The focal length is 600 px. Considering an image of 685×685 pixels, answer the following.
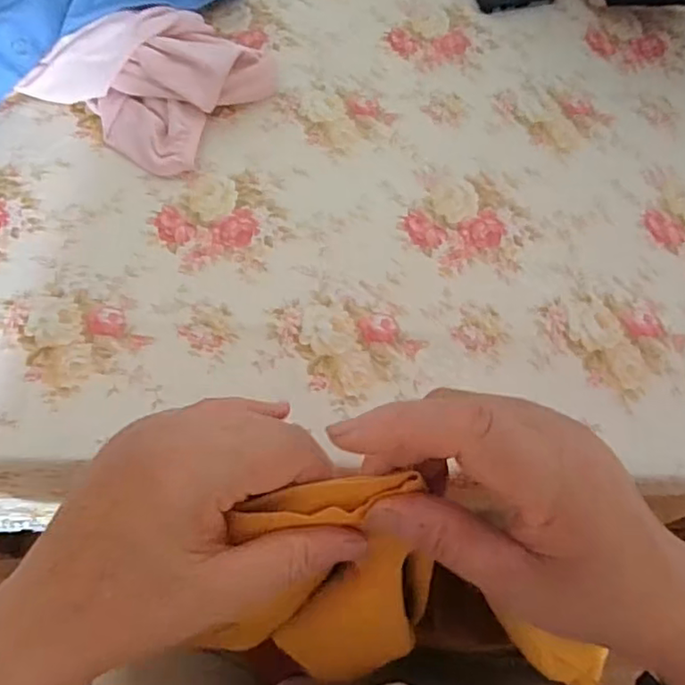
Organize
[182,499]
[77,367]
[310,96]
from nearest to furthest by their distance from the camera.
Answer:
1. [182,499]
2. [77,367]
3. [310,96]

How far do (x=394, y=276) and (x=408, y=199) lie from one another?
7.2 centimetres

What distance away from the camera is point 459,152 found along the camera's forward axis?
47.8 centimetres

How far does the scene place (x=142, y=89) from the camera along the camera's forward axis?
480mm

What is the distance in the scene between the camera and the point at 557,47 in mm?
537

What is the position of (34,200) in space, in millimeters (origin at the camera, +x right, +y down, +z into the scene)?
(-237, -110, 458)

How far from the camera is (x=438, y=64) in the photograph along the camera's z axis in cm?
52.3

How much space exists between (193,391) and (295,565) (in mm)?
189

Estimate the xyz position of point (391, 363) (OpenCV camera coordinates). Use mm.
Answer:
(33, 14, 402)

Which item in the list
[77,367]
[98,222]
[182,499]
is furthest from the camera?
[98,222]

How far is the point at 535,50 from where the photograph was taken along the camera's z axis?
1.753 ft

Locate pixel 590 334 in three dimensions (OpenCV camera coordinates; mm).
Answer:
(172, -6, 410)

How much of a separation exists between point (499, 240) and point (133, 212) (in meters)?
0.277

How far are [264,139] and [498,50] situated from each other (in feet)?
0.771

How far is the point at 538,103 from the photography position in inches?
19.94

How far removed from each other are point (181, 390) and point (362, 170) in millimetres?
220

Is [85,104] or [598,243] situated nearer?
[598,243]

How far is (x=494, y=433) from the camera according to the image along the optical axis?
0.191 m

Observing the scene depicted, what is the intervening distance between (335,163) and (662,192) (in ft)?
0.857

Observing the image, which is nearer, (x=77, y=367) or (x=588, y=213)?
(x=77, y=367)

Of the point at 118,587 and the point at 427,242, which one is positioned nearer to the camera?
the point at 118,587

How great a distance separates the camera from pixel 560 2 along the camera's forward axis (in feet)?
1.819

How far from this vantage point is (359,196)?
1.504 ft
